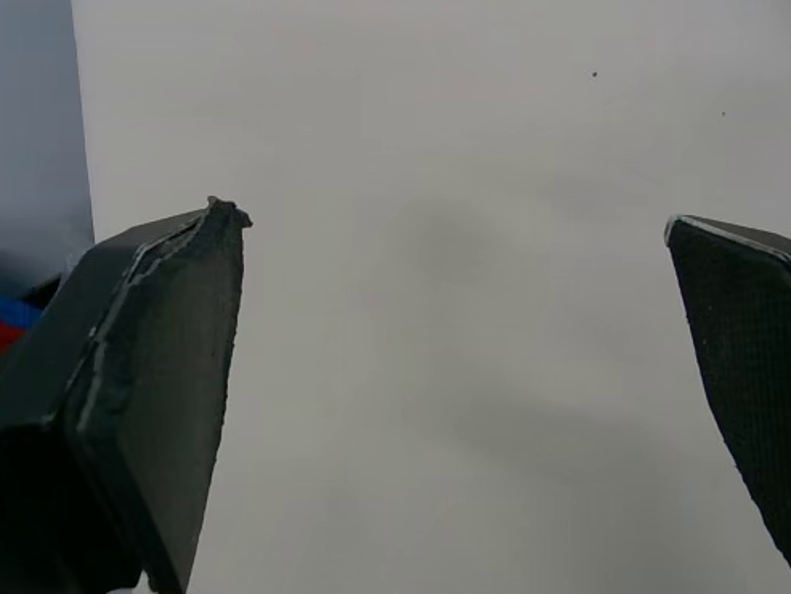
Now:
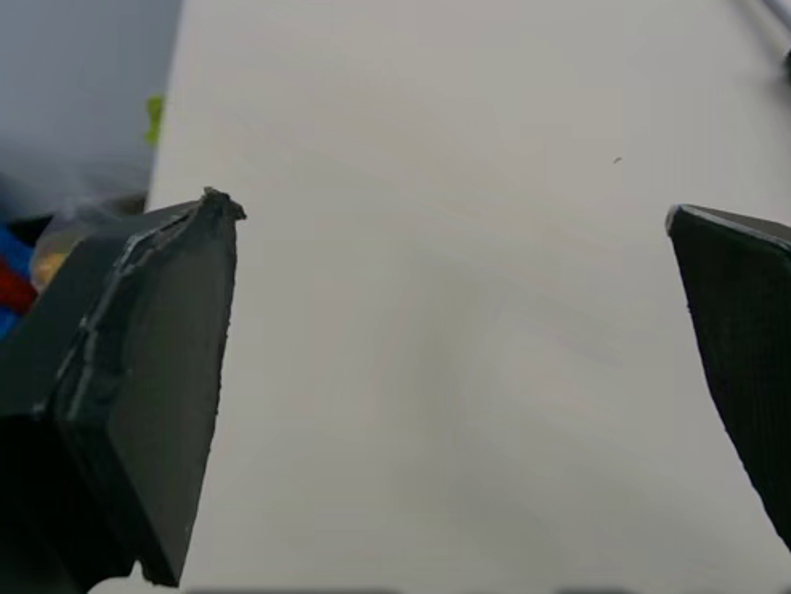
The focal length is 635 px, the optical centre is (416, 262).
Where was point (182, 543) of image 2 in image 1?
on the gripper
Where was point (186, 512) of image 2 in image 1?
on the gripper
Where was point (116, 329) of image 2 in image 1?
on the gripper
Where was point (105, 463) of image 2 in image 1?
on the gripper
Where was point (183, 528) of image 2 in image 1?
on the gripper
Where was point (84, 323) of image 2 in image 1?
on the gripper
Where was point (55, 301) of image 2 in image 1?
on the gripper
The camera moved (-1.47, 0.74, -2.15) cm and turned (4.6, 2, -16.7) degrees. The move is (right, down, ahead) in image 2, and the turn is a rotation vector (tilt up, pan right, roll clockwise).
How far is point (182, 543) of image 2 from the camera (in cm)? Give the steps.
Match in image 1: it moves with the camera, so can't triangulate
Estimated depth ≈ 7.1 cm
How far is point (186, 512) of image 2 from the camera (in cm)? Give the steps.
Match in image 1: it moves with the camera, so can't triangulate
Estimated depth ≈ 7.3 cm
